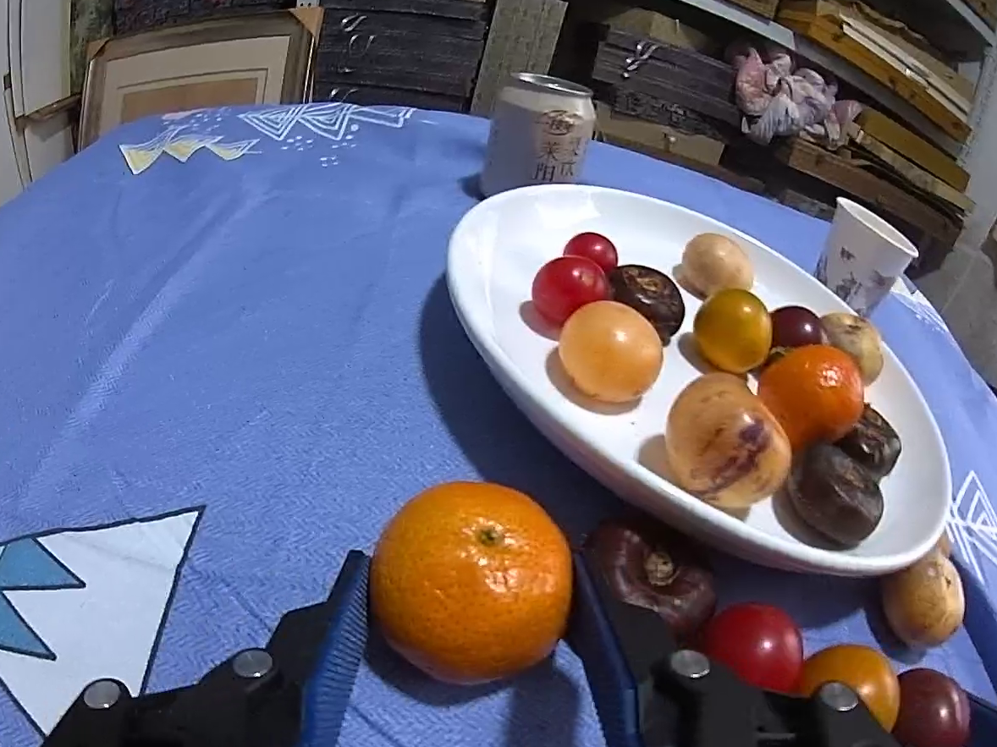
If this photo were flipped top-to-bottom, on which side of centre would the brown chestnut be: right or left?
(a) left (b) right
(b)
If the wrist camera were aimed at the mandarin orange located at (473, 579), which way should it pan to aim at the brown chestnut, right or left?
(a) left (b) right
(b)
